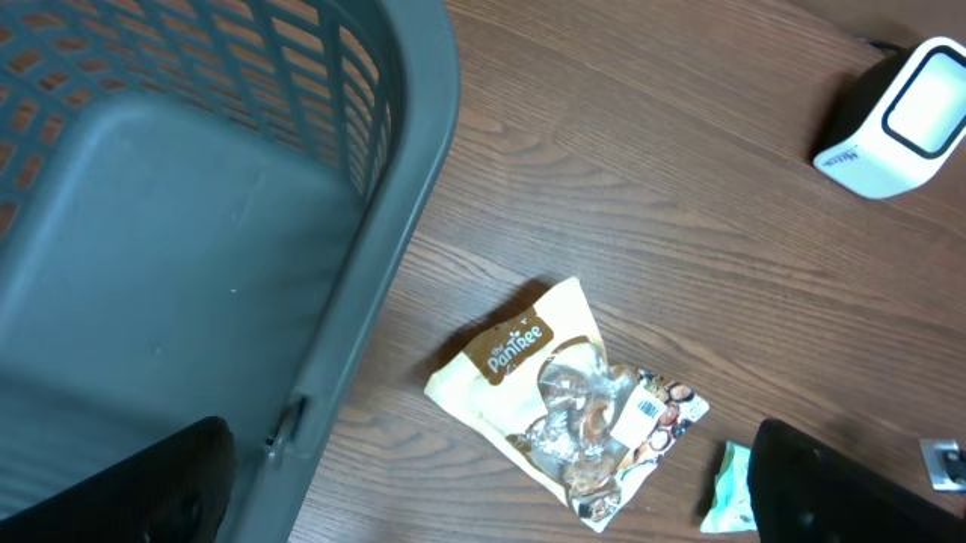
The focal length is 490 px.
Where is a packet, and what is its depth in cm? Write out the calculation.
Position in the image: (581, 417)
Edges: (492, 328), (654, 470)
Apparent size = √((654 − 492)² + (470 − 328)²) = 215 px
Real size ≈ 19.7 cm
Depth = focal length × real size ÷ apparent size = 490 × 19.7 ÷ 215 = 44.9 cm
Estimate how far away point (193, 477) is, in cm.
8.3
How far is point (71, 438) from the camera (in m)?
0.366
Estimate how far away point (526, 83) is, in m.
0.459
